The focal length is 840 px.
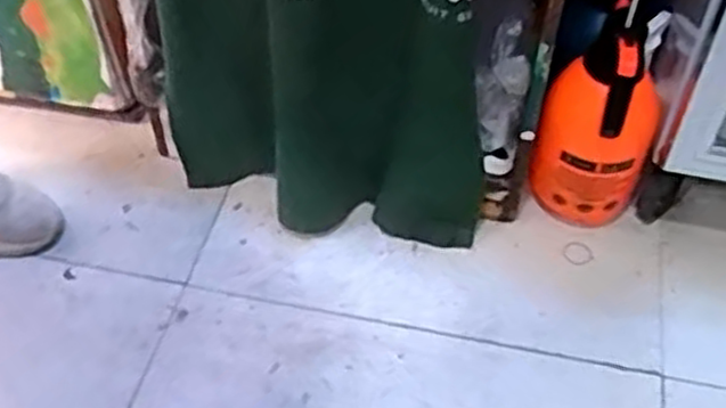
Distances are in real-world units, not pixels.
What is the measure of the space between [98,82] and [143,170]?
0.455ft

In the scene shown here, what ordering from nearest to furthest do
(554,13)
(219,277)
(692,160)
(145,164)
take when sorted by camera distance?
1. (554,13)
2. (692,160)
3. (219,277)
4. (145,164)

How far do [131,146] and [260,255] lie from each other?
304 mm

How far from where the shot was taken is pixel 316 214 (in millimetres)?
1105

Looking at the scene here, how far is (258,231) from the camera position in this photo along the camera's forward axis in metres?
1.139

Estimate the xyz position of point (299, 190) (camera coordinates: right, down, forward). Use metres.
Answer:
(-0.081, -0.017, 1.078)

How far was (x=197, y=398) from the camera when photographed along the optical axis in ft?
3.261

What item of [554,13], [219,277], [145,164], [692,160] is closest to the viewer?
[554,13]

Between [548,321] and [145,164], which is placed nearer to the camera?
[548,321]

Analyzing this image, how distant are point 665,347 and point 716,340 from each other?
6.2cm

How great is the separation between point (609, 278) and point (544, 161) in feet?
0.573

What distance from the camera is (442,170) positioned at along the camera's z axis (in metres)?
1.063

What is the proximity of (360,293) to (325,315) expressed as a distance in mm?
57

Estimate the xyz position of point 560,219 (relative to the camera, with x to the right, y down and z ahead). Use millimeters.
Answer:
(270, 21, 1132)

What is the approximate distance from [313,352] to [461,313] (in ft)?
0.622

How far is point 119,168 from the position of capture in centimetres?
124.6

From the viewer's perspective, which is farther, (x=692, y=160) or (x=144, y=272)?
(x=144, y=272)

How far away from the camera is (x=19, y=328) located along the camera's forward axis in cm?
105.0

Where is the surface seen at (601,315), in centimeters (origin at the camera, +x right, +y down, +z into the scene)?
(30.1, 14.0, 104.4)

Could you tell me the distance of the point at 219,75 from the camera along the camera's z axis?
100.5 centimetres

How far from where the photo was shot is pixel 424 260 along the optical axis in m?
1.116

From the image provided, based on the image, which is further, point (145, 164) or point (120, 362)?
point (145, 164)

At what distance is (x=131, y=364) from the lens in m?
1.009
